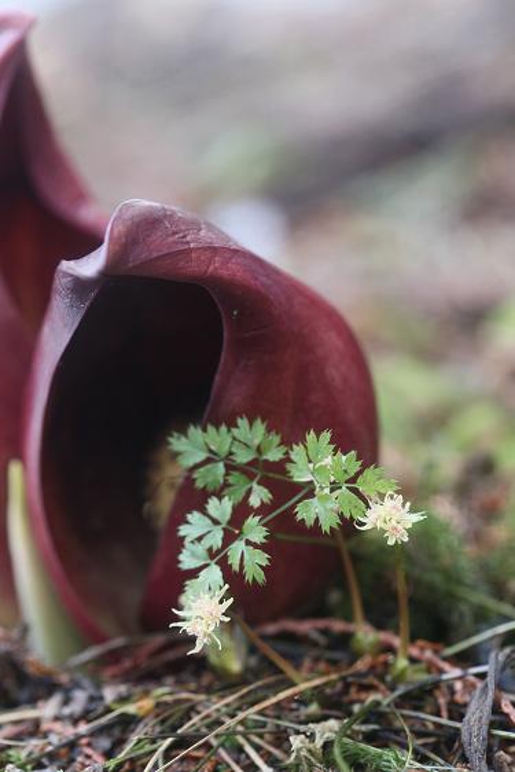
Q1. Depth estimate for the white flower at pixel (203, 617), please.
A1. It's about 23.9 cm away.

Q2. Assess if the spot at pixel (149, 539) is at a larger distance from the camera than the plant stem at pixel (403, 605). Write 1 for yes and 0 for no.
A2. 1

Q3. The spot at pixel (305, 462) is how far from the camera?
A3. 24.8 cm, roughly.

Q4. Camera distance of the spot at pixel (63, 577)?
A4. Roughly 29.5 cm.

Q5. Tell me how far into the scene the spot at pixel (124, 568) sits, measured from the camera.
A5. Its depth is about 32.3 cm.

